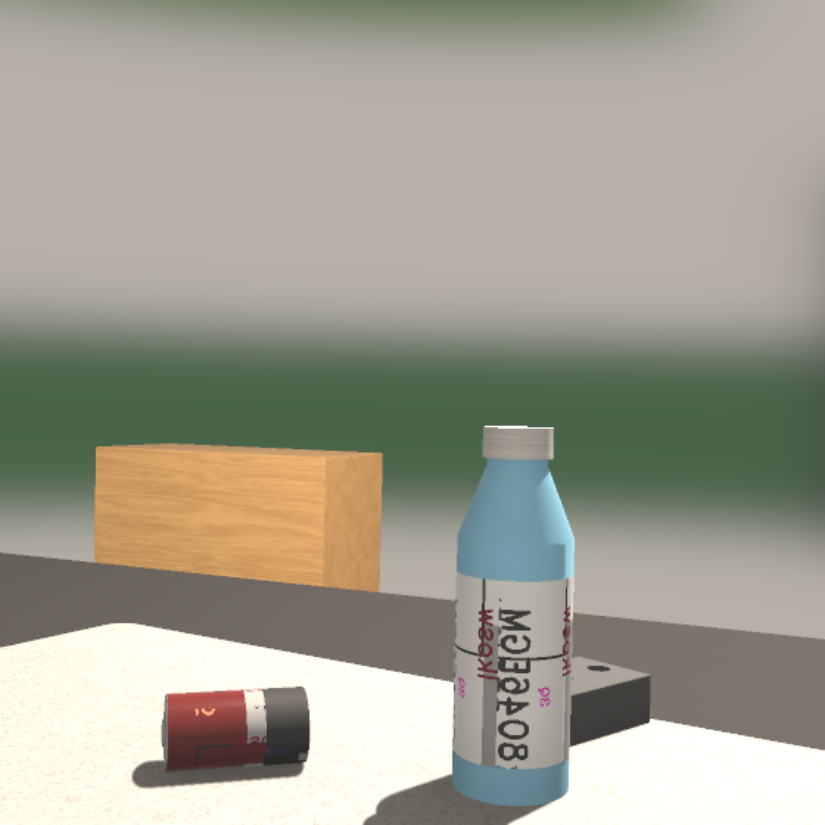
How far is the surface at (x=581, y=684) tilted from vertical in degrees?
89°.
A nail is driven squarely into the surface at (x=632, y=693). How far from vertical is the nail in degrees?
90°.
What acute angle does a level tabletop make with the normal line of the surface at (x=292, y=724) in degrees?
19°.
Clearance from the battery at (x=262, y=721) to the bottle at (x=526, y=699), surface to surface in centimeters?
6.2 cm.
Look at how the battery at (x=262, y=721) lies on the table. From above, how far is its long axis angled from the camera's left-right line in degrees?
16°.
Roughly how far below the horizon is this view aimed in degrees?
1°.
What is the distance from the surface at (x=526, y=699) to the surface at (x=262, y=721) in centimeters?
11.6 cm.
